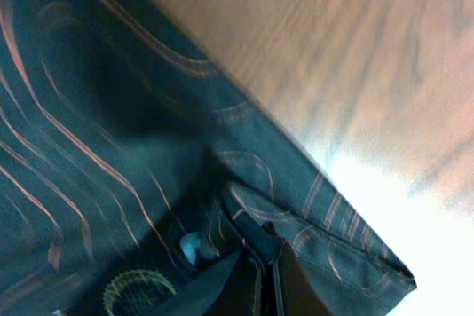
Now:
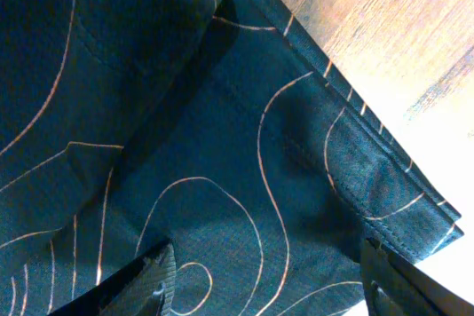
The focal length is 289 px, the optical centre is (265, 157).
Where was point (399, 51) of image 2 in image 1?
[373, 189]
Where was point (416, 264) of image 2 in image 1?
[390, 311]
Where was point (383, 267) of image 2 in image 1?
on the gripper
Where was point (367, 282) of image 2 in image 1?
on the gripper
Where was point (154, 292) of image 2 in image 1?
on the gripper
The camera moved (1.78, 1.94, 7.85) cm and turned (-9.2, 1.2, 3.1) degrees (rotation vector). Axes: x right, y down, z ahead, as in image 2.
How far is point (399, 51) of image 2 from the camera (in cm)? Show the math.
In image 1: (373, 189)
Lens distortion: small
Without the rotation = (373, 189) rotated by (9.2, -1.2, -3.1) degrees = (366, 137)
Parallax in y = 137 - 51 = 86 px
Pixels from centre = 137 - 157 = -20 px
Depth = (focal length * move down - pixels from centre * move ahead) / parallax = (289 * 1.94 - (-20) * 7.85) / 86 = (560.66 - (-157)) / 86 = 717.66 / 86 = 8.3 cm
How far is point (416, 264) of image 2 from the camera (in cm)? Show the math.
In image 1: (390, 311)
Lens distortion: small
Without the rotation = (390, 311) rotated by (9.2, -1.2, -3.1) degrees = (381, 249)
Parallax in x = 381 - 416 = -35 px
Pixels from centre = 381 - 265 = 116 px
Depth = (focal length * move right - pixels from centre * move ahead) / parallax = (289 * 1.78 - 116 * 7.85) / (-35) = (514.42 - 910.6) / (-35) = -396.18 / (-35) = 11.3 cm
